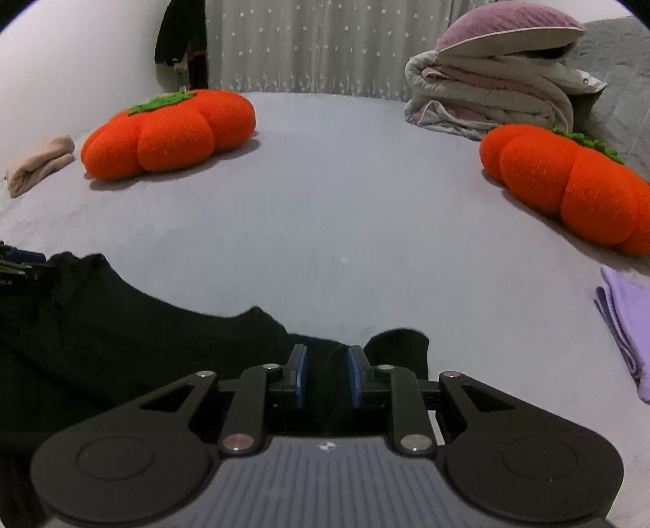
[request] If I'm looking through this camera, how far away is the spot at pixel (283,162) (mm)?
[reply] 462 millimeters
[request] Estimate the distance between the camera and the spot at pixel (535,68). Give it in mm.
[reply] 522 millimeters
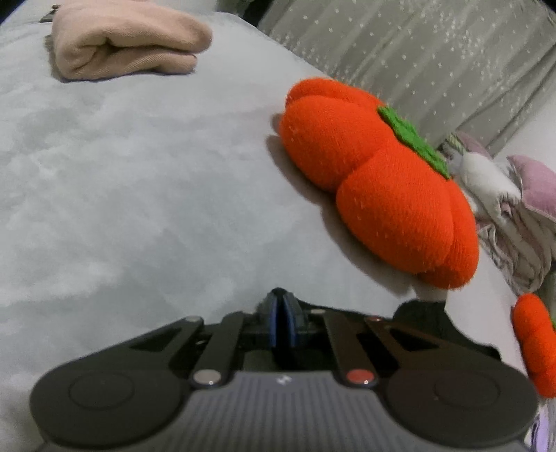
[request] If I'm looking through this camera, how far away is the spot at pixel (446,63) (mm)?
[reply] 1451 millimeters
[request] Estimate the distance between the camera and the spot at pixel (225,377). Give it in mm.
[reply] 60 millimeters
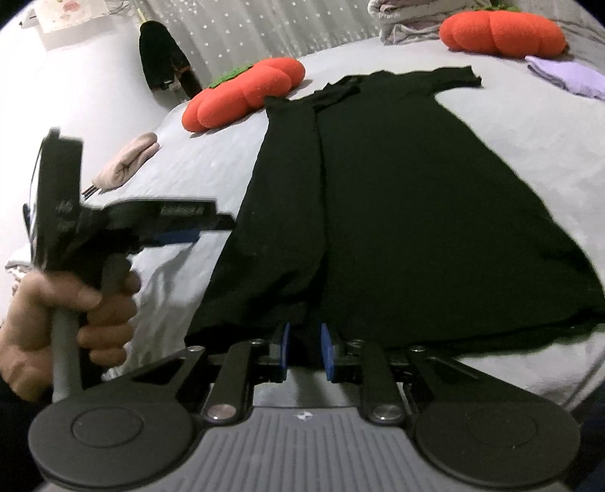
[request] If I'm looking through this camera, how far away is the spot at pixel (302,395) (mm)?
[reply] 153 millimeters
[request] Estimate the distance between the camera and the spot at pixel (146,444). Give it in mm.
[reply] 41 millimeters
